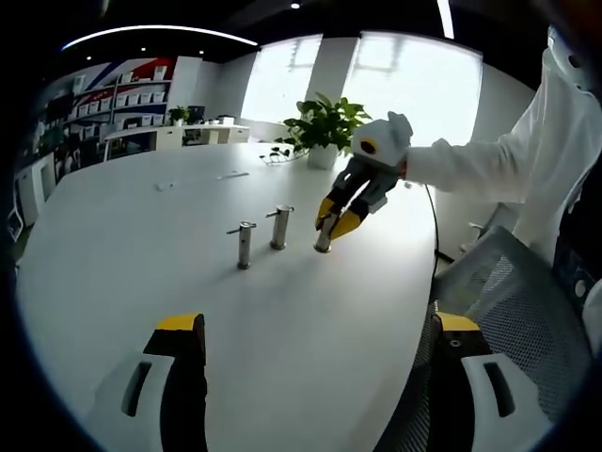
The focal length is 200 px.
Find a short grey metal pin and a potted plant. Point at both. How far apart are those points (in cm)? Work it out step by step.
Short grey metal pin: pixel (323, 242), depth ≈ 29.0 cm
Potted plant: pixel (323, 132), depth ≈ 78.5 cm
Gap in the image plane ≈ 43.9 cm
Depth gap = 78.5 - 29.0 = 49.5 cm
Distance = sqrt(gap in the image plane^2 + depth gap^2) = sqrt(43.9^2 + 49.5^2) = 66.2 cm
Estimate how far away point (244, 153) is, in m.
0.89
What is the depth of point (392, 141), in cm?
22.9
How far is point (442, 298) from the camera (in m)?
0.28
